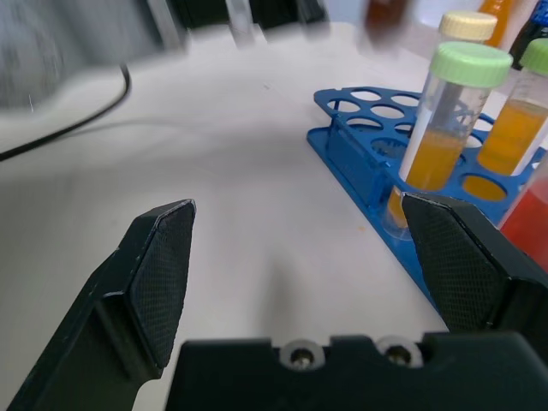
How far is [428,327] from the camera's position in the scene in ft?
0.566

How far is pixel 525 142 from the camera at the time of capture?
200 millimetres

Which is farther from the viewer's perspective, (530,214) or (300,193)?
(300,193)

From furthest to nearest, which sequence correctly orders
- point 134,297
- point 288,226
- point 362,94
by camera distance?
point 362,94
point 288,226
point 134,297

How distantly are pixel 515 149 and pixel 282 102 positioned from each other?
22.0 centimetres

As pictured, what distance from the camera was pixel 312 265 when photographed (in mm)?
197

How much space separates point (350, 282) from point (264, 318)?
0.179 feet

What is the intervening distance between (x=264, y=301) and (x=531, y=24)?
0.612 meters

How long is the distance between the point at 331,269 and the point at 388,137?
0.349ft

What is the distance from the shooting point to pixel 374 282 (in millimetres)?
191

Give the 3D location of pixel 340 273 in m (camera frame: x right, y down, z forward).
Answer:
(0.041, 0.039, 0.194)

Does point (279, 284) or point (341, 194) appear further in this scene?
point (341, 194)

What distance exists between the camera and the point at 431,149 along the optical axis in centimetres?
17.7

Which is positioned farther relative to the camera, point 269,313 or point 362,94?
point 362,94

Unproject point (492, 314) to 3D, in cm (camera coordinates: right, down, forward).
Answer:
(4.3, 2.1, 6.4)

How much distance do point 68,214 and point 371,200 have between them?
0.198 metres

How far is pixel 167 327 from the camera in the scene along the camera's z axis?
0.075 meters

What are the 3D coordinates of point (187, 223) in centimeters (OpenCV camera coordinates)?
(-2.4, 0.5, 9.7)

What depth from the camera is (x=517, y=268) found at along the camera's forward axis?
0.061 m

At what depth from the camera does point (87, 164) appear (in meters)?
0.254

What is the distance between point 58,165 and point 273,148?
6.59 inches

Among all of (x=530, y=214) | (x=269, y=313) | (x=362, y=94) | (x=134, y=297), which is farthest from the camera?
(x=362, y=94)

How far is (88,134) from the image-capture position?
28.4 cm
